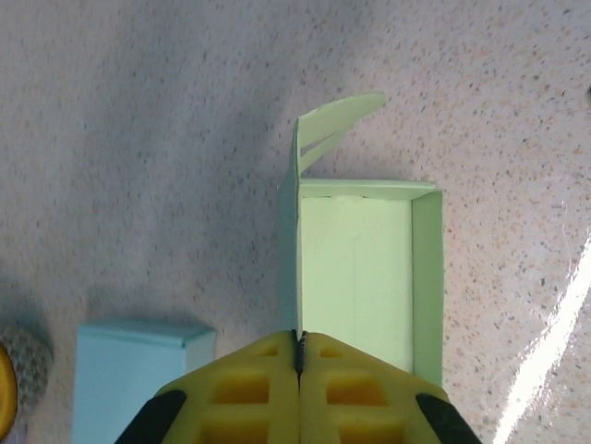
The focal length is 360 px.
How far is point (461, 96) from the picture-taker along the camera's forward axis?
0.272 metres

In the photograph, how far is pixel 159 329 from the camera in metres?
0.297

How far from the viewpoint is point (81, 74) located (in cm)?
35.4

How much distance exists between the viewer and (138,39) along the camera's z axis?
341mm

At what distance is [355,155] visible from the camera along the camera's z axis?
290mm

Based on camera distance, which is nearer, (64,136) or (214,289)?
(214,289)

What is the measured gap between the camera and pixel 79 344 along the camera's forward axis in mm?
294

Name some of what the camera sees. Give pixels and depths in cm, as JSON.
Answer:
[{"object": "green paper box", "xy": [360, 277], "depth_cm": 27.2}, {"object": "table", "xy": [138, 139], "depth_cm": 33.7}]

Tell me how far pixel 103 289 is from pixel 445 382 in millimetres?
309

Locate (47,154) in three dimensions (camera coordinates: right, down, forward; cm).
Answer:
(-25.1, -6.7, 36.1)

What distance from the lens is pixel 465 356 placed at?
0.265m

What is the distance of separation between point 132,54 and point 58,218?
0.581 ft

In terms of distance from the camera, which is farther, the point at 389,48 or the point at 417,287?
the point at 389,48

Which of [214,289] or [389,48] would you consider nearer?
[389,48]

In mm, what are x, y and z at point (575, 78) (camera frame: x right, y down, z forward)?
(201, -102, 255)

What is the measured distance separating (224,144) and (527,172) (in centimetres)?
24.1

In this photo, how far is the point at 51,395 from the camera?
1.148ft

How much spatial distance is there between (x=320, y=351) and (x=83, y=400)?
30.1cm
